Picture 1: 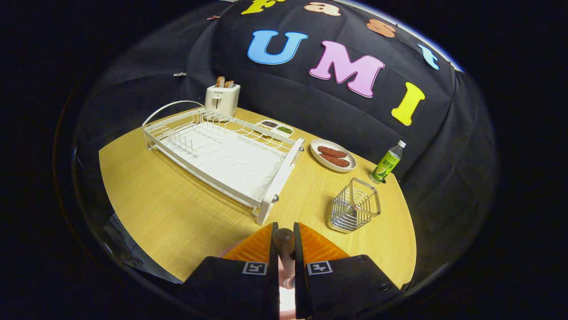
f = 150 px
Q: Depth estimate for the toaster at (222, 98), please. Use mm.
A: Estimated at 454 mm.
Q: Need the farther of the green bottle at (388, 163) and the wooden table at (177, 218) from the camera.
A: The green bottle is the farther one.
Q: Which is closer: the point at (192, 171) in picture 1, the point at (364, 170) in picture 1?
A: The point at (192, 171) in picture 1 is nearer the lens.
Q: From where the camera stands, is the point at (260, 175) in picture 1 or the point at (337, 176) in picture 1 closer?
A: The point at (260, 175) in picture 1, by the look of it.
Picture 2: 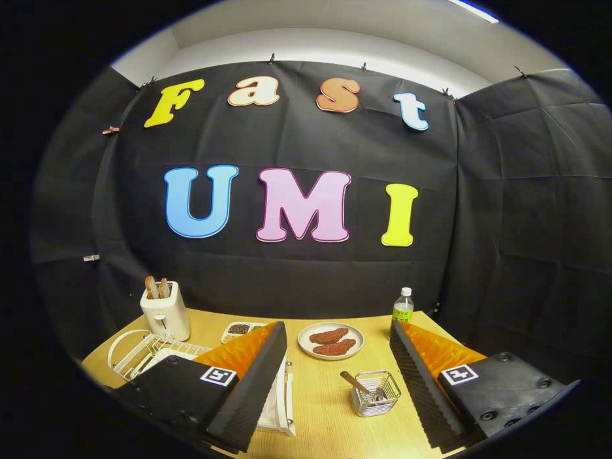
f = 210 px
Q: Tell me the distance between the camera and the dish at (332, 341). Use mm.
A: Maybe 551 mm.
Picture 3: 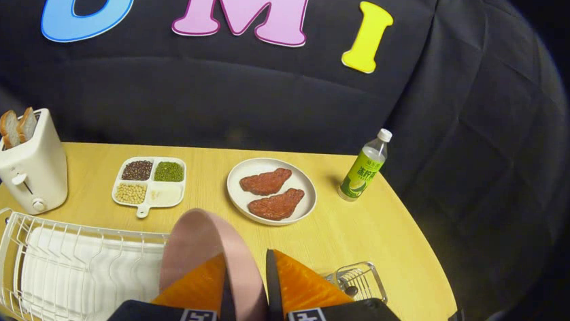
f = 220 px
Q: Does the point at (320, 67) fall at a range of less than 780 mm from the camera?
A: yes
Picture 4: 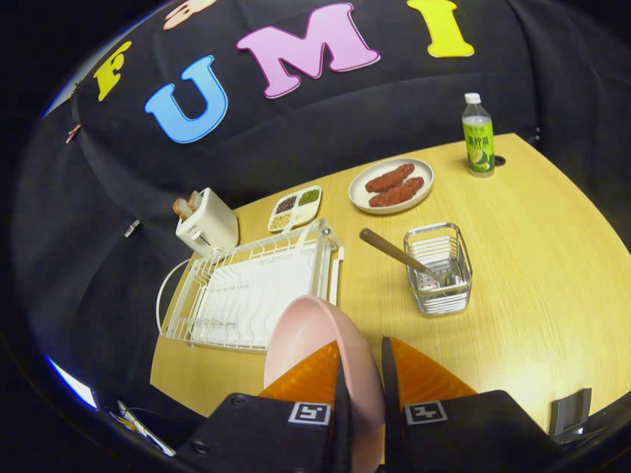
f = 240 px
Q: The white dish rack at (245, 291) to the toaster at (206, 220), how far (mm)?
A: Roughly 238 mm.
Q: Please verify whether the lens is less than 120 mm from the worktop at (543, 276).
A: no
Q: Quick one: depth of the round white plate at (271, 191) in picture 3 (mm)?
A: I'd say 470 mm.
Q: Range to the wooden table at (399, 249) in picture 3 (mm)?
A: Maybe 435 mm.
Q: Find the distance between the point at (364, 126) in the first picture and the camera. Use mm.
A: Roughly 682 mm.
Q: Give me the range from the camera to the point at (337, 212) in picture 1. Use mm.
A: 274 mm, roughly.
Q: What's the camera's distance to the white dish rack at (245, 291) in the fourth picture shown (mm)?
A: 514 mm.
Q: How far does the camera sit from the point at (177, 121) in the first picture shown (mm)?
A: Estimated at 439 mm.
